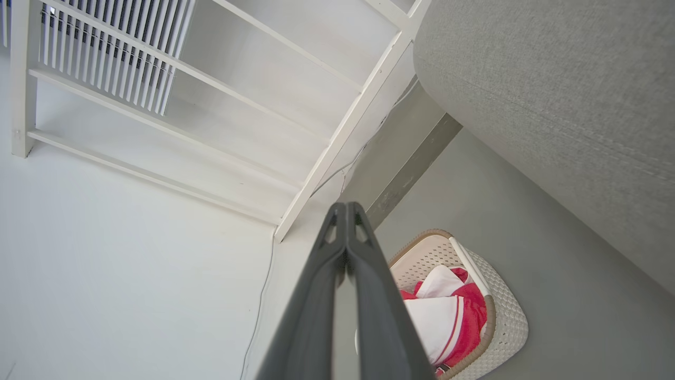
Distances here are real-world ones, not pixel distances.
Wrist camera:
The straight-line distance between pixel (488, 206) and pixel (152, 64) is 39.3in.
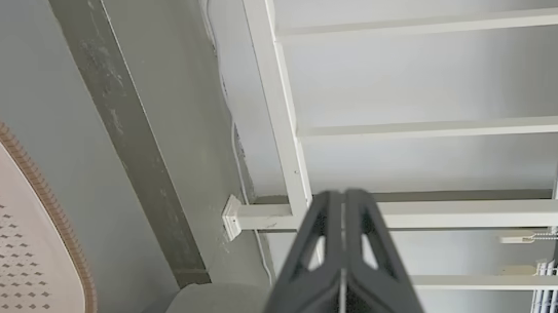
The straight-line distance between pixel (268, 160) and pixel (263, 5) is 18.9in.
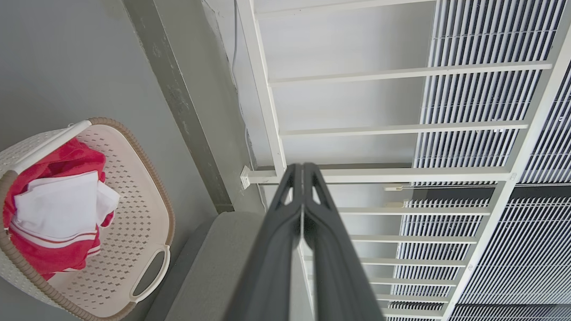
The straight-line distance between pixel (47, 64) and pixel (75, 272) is 14.1in.
